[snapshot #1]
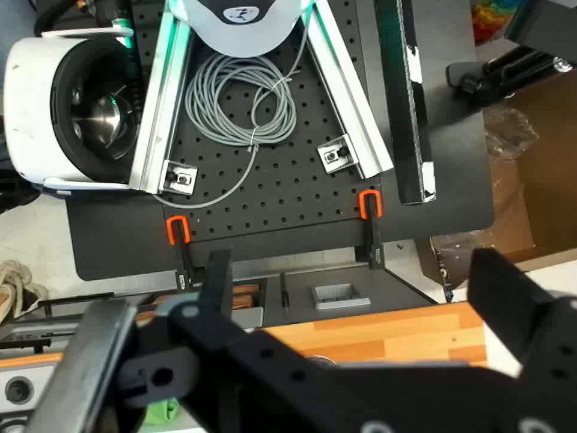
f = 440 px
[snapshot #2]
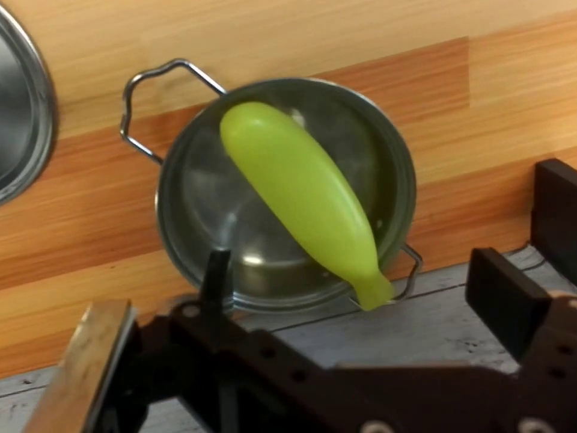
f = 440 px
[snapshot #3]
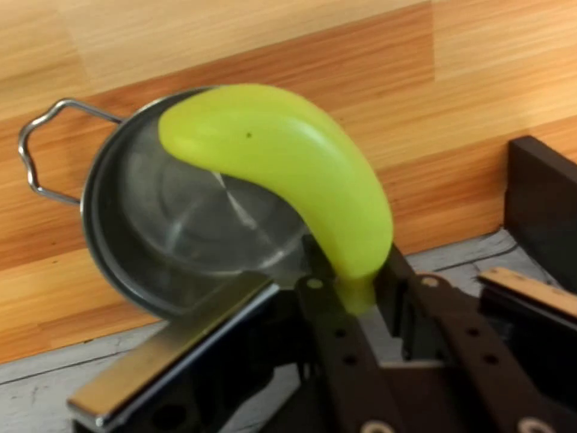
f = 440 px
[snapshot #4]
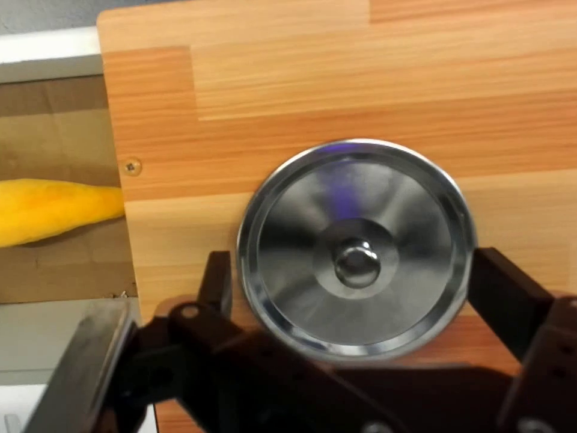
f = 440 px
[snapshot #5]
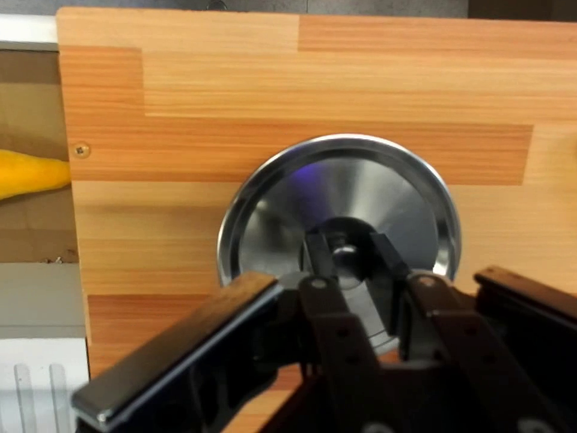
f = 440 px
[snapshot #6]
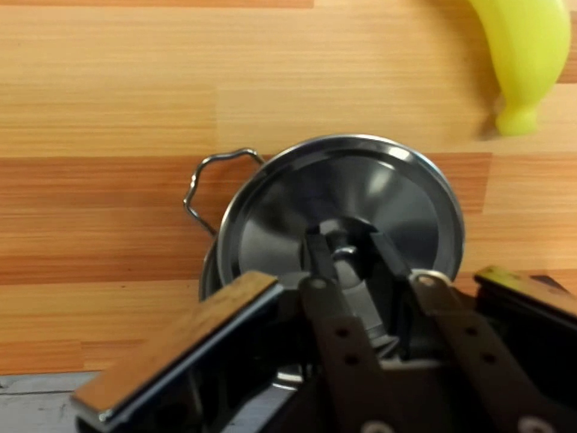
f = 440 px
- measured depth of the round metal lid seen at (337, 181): 17.0 centimeters
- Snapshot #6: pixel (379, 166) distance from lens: 17.0 centimeters
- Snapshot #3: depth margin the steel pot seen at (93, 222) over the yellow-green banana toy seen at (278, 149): 4.0 centimeters
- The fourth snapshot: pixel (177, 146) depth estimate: 18.2 centimeters
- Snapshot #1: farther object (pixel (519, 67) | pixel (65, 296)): Pixel (65, 296)
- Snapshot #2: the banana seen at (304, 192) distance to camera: 16.7 centimeters
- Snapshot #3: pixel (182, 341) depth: 10.0 centimeters
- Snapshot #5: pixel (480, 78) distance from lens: 21.1 centimeters
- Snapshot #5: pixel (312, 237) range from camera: 16.9 centimeters
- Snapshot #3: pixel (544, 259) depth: 18.3 centimeters
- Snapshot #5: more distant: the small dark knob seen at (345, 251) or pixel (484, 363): The small dark knob seen at (345, 251)
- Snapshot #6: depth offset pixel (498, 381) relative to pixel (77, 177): -11.2 centimeters
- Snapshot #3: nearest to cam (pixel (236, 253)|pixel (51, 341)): Pixel (236, 253)
